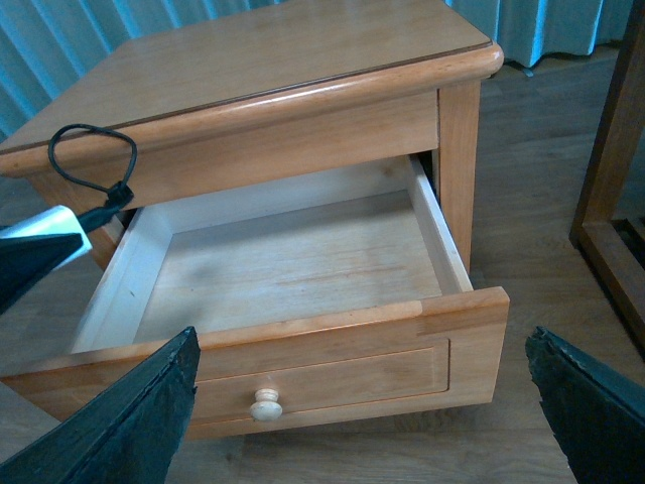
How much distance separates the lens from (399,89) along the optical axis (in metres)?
0.354

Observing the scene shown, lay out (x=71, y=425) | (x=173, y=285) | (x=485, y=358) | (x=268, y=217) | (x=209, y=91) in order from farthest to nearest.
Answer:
(x=268, y=217), (x=173, y=285), (x=209, y=91), (x=485, y=358), (x=71, y=425)

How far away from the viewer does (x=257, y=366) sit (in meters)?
0.293

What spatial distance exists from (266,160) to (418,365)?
242 mm

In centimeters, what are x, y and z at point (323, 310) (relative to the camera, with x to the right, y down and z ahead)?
(0.0, 6.5, 41.6)

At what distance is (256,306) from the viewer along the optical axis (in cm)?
44.2

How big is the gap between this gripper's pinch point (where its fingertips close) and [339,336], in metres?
0.178

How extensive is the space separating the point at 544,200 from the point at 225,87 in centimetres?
78.6

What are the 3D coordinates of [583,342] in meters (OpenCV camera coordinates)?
(0.420, 0.155, 0.643)

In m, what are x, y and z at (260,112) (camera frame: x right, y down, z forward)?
(-0.056, -0.121, 0.360)

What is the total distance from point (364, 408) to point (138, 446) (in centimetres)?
29.6

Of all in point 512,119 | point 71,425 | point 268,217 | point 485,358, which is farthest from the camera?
point 512,119

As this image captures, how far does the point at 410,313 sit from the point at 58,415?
0.306 m

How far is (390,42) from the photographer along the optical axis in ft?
1.295

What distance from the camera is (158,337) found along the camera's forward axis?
43.8cm

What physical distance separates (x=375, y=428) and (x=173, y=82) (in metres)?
0.551

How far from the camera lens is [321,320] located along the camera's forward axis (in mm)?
276

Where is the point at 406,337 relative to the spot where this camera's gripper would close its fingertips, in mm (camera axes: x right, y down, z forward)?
(50, 40, 179)

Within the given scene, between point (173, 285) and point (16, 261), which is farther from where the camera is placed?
point (173, 285)

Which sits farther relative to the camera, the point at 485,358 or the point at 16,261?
the point at 485,358

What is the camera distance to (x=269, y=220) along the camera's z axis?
1.806ft

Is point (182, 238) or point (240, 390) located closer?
point (240, 390)

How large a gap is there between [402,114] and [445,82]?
0.154 ft

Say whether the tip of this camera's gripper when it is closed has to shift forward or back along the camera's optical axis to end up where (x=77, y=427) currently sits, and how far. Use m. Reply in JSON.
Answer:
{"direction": "back", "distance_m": 0.034}

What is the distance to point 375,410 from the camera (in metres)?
0.346

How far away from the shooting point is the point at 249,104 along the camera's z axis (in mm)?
360

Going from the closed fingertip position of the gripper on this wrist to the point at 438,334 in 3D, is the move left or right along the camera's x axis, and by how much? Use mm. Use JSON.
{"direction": "right", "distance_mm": 73}
